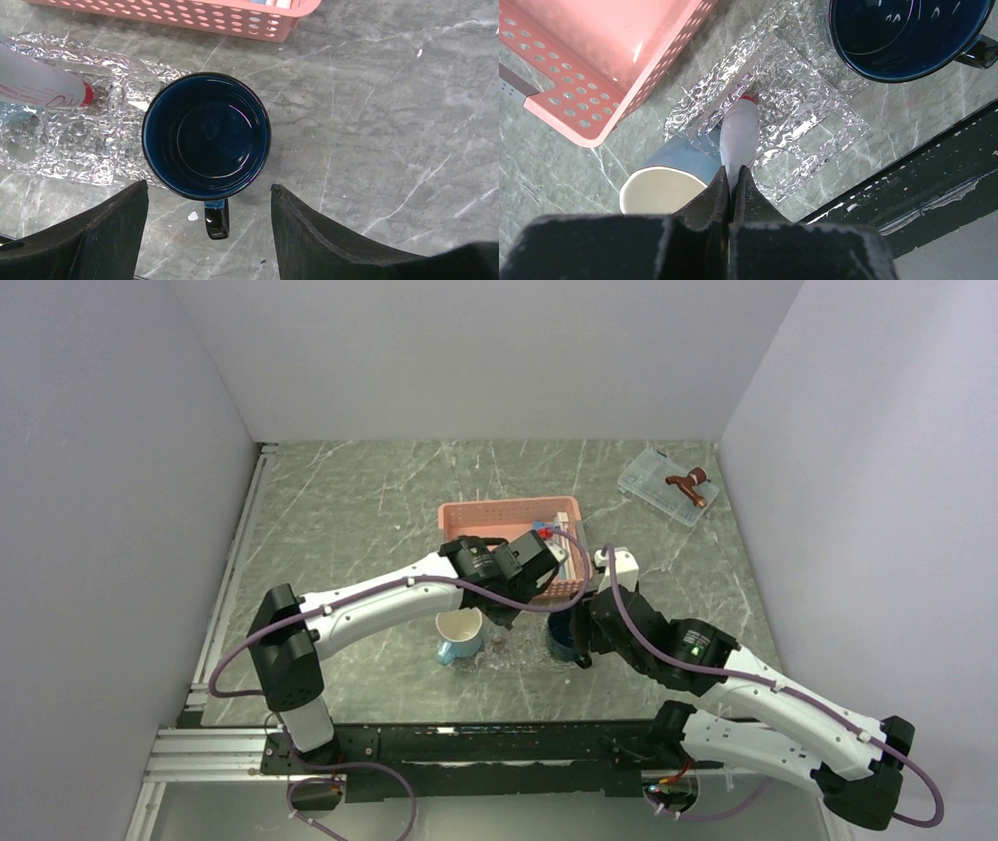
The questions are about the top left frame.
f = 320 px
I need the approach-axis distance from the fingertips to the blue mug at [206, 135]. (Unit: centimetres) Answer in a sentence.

Along the tool axis, the blue mug at [206, 135] sits beyond the tool tip by 11.8 cm.

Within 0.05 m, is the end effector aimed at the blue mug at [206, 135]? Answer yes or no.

No

